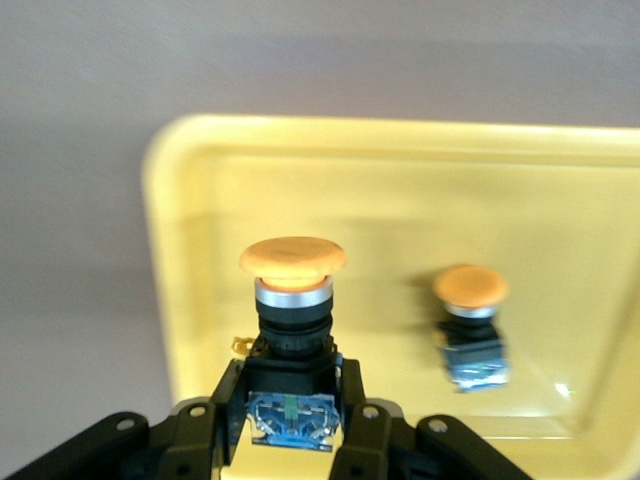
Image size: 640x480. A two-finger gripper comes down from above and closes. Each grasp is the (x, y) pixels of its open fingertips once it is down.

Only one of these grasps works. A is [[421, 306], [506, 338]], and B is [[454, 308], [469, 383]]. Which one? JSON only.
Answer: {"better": "A", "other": "finger_hits_object"}

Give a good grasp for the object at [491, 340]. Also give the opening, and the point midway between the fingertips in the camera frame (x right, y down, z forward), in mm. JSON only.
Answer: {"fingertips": [[418, 323], [507, 317]], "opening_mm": 58, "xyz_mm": [92, 52, 252]}

